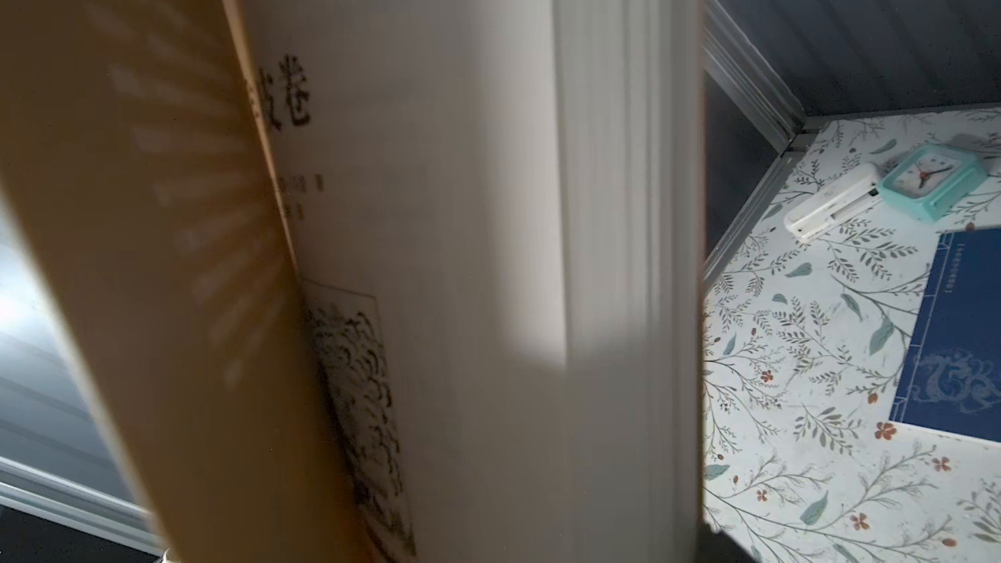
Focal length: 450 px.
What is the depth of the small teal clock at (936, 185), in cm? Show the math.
Actual size ≈ 7.0 cm
Opposite edges: (909, 154), (953, 204)
Apparent size = √((953 - 909)² + (204 - 154)²) = 67 px
Depth = focal length · actual size / apparent size = 450 · 7.0 / 67 = 47.0 cm
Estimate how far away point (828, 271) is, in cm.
52.8
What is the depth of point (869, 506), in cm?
39.2
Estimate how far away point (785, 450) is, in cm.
47.1
